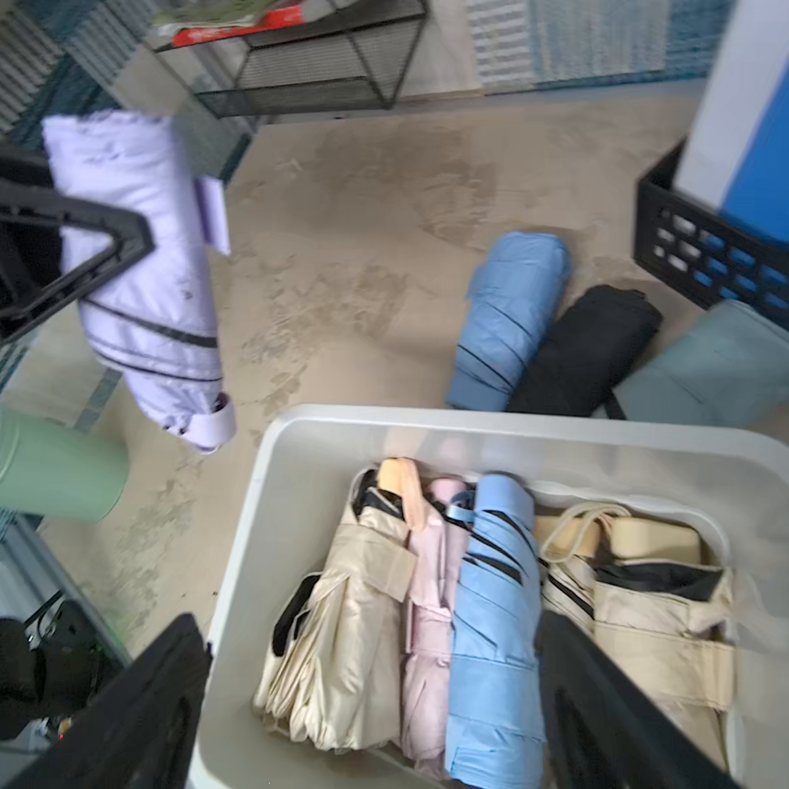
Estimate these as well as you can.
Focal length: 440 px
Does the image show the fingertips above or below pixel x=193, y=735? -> above
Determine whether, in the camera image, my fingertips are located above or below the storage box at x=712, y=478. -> below
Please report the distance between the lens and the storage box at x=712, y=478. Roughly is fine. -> 22 cm
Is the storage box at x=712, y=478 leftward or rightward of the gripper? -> right
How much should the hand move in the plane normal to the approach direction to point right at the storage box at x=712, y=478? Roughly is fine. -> right 17 cm and down 5 cm
